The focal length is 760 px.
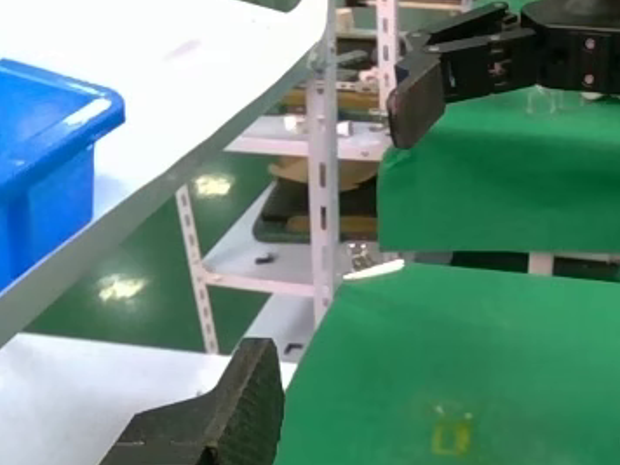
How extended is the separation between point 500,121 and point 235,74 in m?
0.834

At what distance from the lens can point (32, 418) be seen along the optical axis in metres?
0.815

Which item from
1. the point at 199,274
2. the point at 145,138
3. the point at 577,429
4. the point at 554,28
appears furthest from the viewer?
the point at 199,274

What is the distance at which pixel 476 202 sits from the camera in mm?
1391

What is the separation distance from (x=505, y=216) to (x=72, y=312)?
1.482 meters

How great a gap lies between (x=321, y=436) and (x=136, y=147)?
29.0 cm

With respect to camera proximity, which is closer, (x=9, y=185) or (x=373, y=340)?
(x=9, y=185)

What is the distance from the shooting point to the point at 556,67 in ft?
1.078

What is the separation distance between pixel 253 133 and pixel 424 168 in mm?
373

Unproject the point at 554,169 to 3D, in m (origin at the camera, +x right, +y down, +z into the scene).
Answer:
(0.440, -0.116, 1.328)

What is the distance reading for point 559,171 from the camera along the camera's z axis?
1.325 metres

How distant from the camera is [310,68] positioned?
71.0 cm

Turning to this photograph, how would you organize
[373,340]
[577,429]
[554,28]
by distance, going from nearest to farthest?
[554,28] < [577,429] < [373,340]

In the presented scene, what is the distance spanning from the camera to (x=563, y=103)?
1430 millimetres

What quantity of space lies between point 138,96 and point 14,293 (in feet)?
0.829

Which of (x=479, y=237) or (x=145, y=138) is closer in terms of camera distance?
(x=145, y=138)

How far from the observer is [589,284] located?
0.838 meters

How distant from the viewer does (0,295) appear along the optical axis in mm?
361

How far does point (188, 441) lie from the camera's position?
4.76 inches

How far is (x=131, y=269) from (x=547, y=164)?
5.308ft

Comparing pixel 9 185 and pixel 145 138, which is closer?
pixel 9 185

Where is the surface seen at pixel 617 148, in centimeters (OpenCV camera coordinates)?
(54.0, -15.2, 128.1)

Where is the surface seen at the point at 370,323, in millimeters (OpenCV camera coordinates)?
(64, 94, 793)
